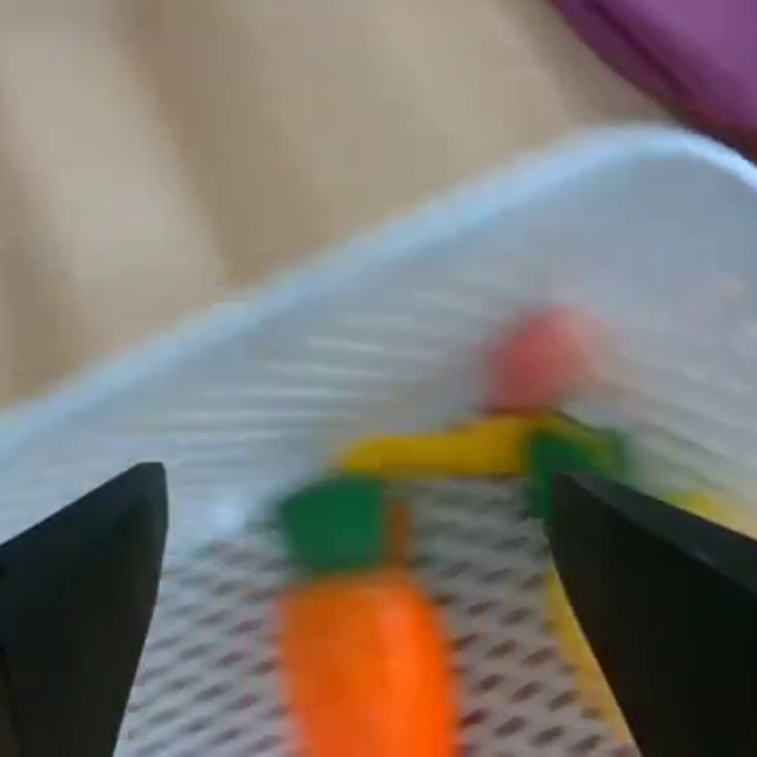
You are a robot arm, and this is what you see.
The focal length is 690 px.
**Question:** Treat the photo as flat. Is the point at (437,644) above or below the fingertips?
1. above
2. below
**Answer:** 2

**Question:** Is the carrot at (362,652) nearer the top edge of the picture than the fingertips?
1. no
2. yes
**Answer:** 1

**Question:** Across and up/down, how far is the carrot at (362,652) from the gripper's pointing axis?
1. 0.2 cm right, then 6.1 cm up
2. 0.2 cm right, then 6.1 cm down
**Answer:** 2

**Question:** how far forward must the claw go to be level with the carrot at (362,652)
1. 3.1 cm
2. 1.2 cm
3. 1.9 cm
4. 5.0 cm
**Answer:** 1

